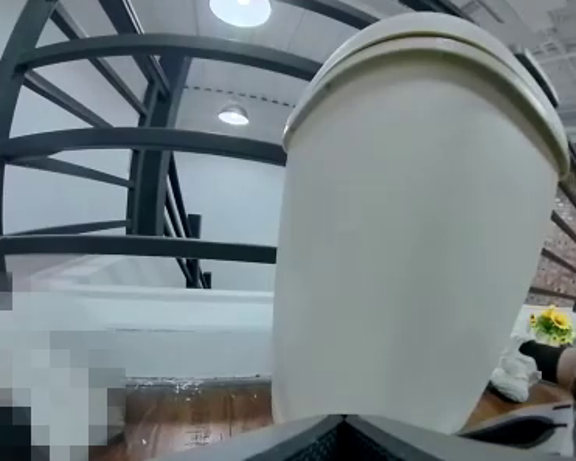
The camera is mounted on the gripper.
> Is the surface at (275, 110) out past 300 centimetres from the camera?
yep
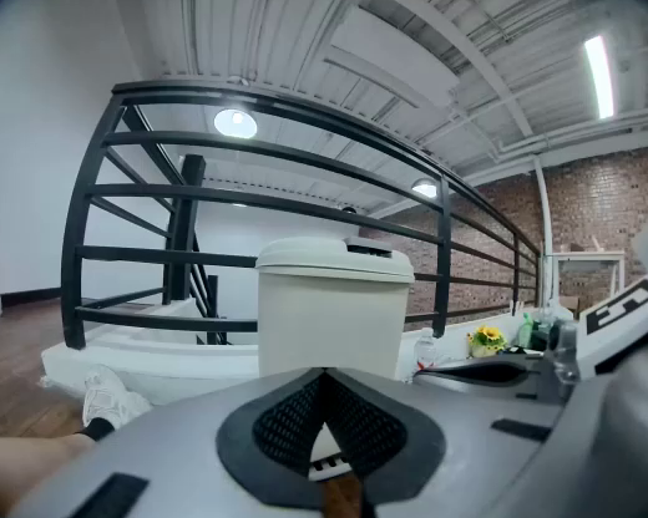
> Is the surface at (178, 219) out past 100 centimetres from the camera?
yep
